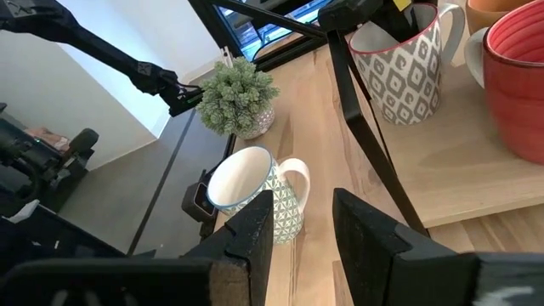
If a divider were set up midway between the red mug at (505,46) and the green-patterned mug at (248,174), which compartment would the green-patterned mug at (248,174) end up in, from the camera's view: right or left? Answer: left
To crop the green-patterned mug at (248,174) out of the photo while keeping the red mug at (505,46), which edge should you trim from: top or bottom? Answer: bottom
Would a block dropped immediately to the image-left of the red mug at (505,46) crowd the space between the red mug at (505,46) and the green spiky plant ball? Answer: yes
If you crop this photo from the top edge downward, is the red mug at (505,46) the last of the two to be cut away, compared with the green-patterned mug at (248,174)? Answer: no
